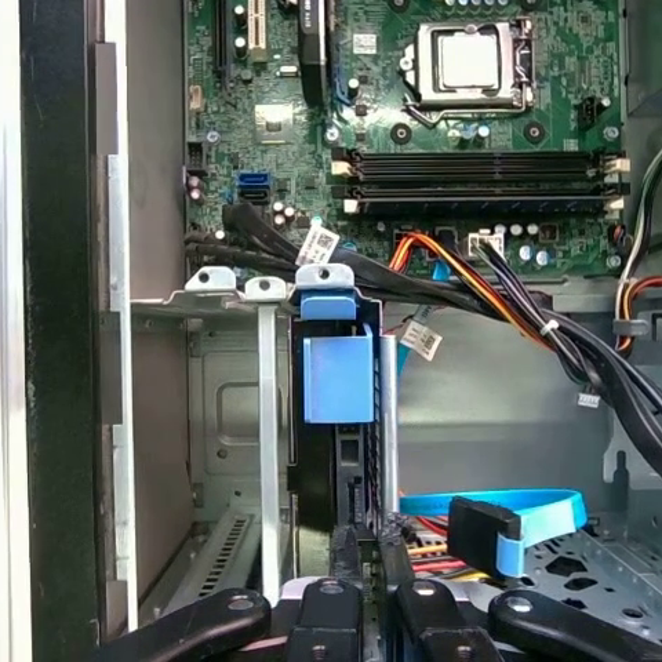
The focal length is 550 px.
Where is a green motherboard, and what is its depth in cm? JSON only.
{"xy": [253, 123], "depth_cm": 30.3}
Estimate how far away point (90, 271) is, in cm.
14.7
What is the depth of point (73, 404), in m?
0.147
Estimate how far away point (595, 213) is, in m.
0.306
